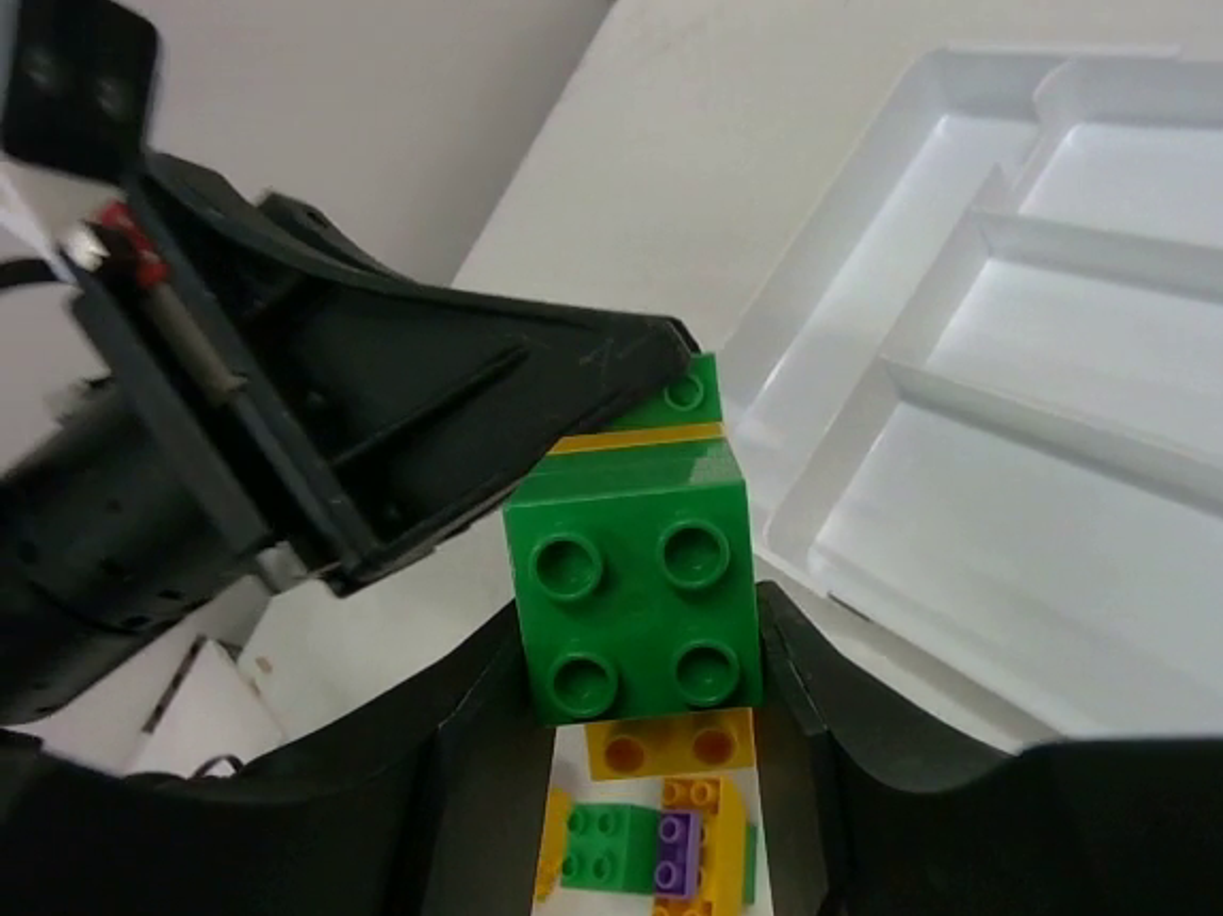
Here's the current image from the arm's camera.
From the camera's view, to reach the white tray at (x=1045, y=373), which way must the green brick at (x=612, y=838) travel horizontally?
Right

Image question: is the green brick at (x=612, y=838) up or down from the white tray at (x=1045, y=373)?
Down

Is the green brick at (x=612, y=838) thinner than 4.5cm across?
Yep

